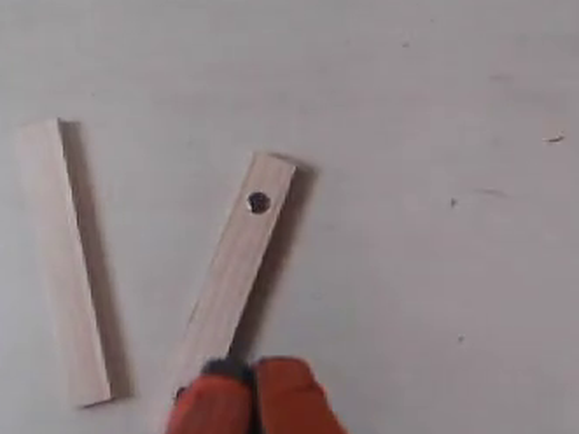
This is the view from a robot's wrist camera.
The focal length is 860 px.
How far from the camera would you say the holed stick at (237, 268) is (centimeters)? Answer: 31.1 centimeters, roughly.
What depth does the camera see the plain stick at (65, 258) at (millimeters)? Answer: About 328 millimeters.
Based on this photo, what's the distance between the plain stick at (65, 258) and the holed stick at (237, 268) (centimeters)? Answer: Looks like 6.9 centimeters.
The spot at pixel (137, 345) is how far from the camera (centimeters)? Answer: Looks like 31.8 centimeters.
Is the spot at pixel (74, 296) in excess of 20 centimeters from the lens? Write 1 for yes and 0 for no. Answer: 1
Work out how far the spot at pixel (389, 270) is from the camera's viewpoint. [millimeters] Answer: The depth is 305 millimeters.
